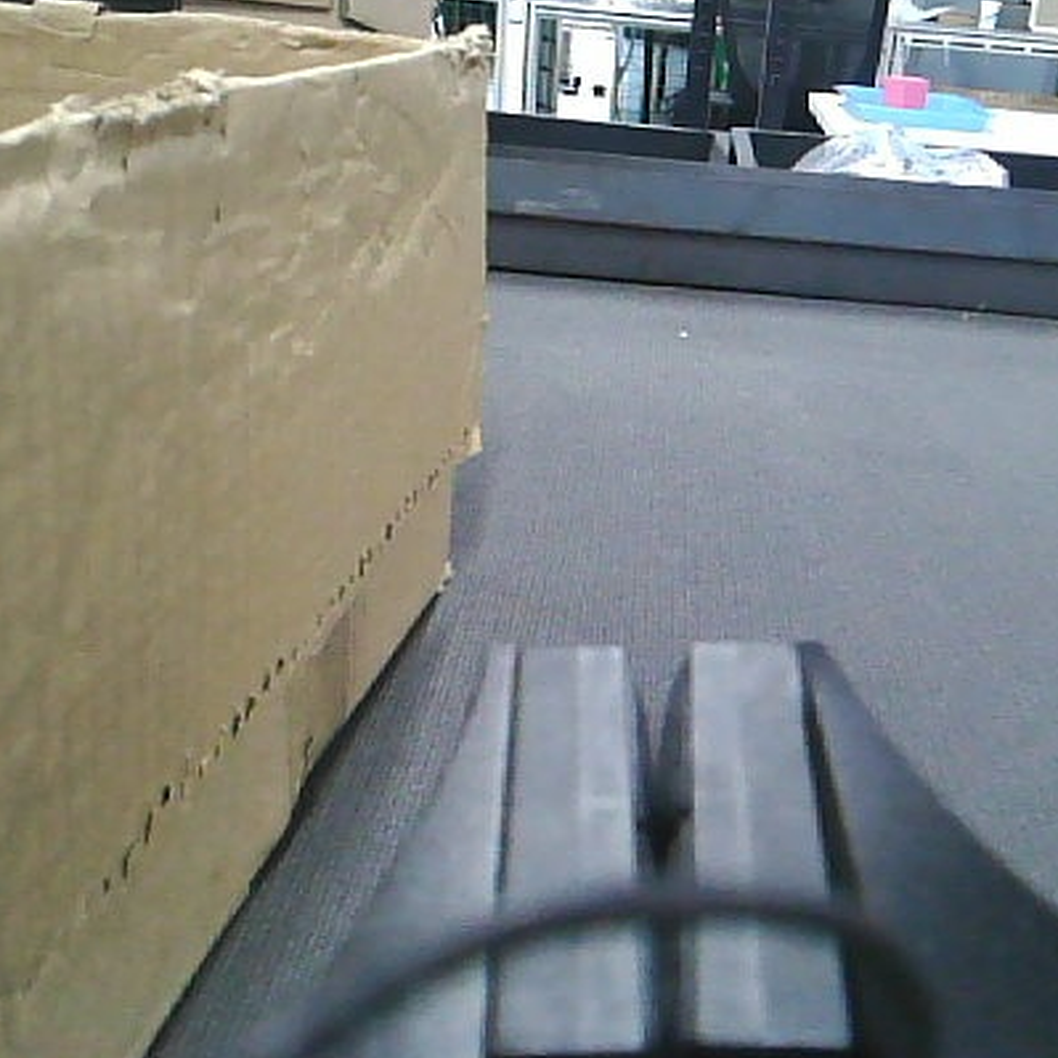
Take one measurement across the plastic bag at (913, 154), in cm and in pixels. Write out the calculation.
True span: about 23.1 cm
Edge pixels: (817, 146), (994, 162)
Apparent span = sqrt((994 - 817)^2 + (162 - 146)^2) = 178 px
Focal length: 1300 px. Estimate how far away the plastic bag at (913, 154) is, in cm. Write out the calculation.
Depth = focal length * true span / apparent span = 1300 * 23.1 / 178 = 168.7 cm
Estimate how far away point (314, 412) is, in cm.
31.2
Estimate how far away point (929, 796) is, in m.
0.09
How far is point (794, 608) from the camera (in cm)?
48.7
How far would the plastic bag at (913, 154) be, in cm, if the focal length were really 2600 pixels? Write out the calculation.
Depth = focal length * true span / apparent span = 2600 * 23.1 / 178 = 337.4 cm
